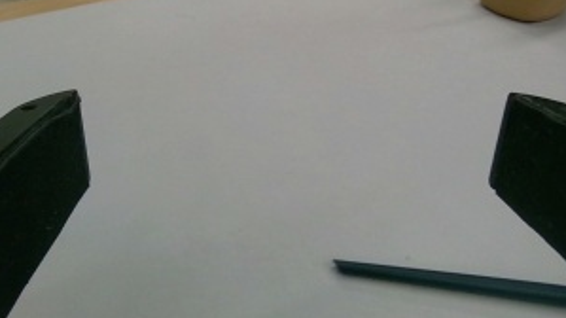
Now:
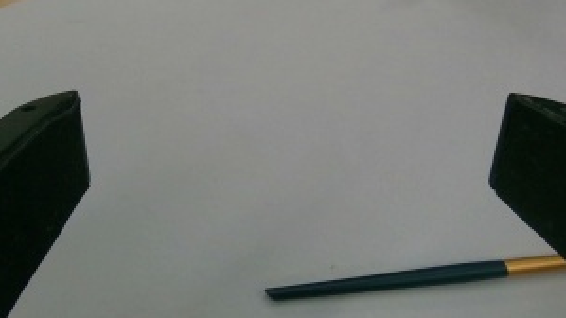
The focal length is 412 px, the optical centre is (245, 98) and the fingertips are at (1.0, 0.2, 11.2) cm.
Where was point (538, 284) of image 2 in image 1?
out of view
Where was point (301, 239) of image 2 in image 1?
[377, 225]
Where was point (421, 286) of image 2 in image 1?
[508, 298]
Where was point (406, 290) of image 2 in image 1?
[490, 298]
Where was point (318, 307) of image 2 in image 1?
[390, 292]
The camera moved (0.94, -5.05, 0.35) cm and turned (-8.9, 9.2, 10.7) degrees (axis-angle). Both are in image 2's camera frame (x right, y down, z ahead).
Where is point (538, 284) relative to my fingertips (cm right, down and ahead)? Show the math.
In image 1: out of view, so can't triangulate
Estimated depth ~ 18.5 cm
Right of the camera ~ 13.3 cm
Down from the camera ~ 8.5 cm
From the fingertips = (right, down, depth) - fingertips = (13.3, 8.5, 18.5) - (1.0, 0.2, 11.2) = (12.3, 8.3, 7.3) cm
Is that point where the fingertips would close? no
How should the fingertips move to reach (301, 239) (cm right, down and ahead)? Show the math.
In image 1: (377, 225)
Lens distortion: small
Corrected for the turn = (377, 225) rotated by (8.9, -9.2, -10.7) degrees = (318, 136)
Shift in y = 136 - 239 = -103 px
Pixels from centre = 136 - 98 = 38 px
Depth = (focal length * move down - pixels from centre * move ahead) / shift = (412 * (-5.05) - 38 * 0.35) / (-103) = (-2080.6 - 13.3) / (-103) = -2093.9 / (-103) = 20.3 cm
Right of the camera = (x - centre x) * depth / focal length = (301 - 245) * 20.3 / 412 = 2.8 cm
Down from the camera = (y - centre y) * depth / focal length = (239 - 98) * 20.3 / 412 = 6.9 cm
From the fingertips = (right, down, depth) - fingertips = (2.8, 6.9, 20.3) - (1.0, 0.2, 11.2) = (1.8, 6.7, 9.1) cm
Is that point where the fingertips would close? no
